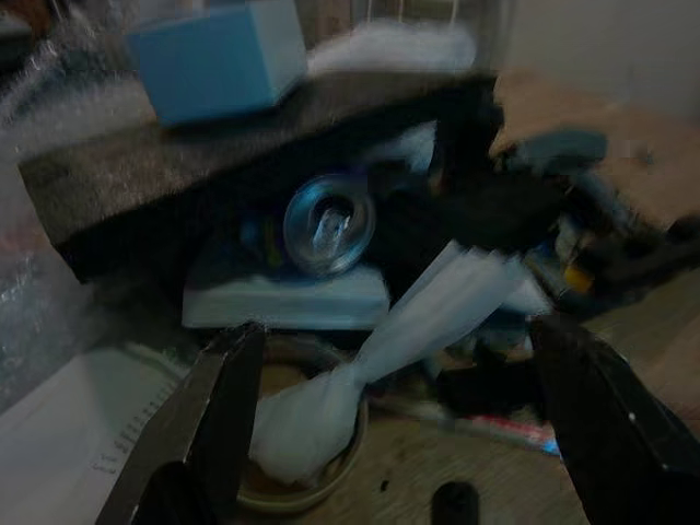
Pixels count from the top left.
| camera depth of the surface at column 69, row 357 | 20.7 cm |
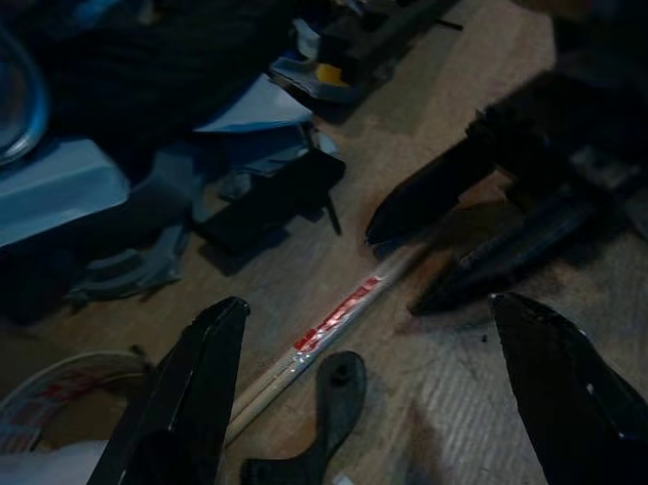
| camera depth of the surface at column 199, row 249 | 22.0 cm |
